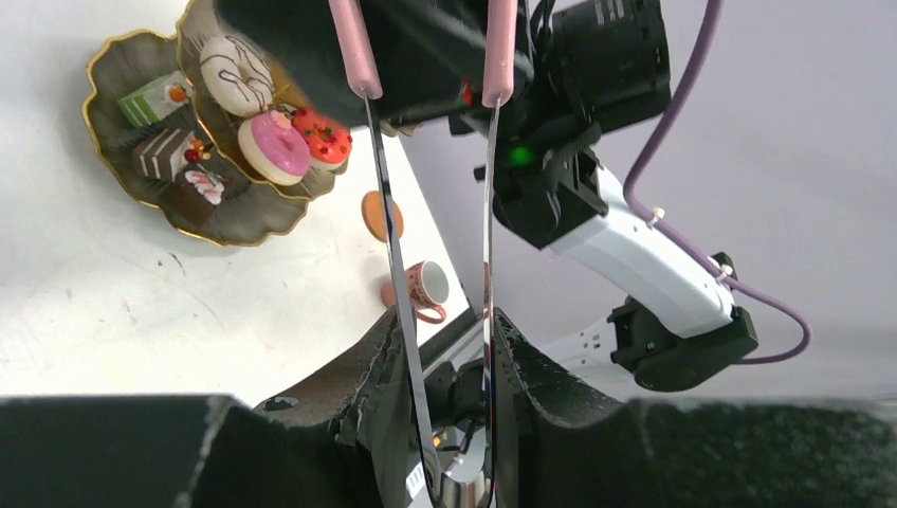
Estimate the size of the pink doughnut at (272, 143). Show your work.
True span ~ 6.4 cm
Edges: (251, 120), (300, 179)
Apparent span = sqrt((300 - 251)**2 + (179 - 120)**2) = 77 px
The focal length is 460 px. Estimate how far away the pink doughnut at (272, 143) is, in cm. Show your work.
Depth = focal length * true span / apparent span = 460 * 6.4 / 77 = 38.2 cm
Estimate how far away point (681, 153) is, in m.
0.676
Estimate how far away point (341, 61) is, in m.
0.158
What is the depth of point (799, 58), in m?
0.580
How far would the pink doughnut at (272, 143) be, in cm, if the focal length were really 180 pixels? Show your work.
Depth = focal length * true span / apparent span = 180 * 6.4 / 77 = 15.0 cm
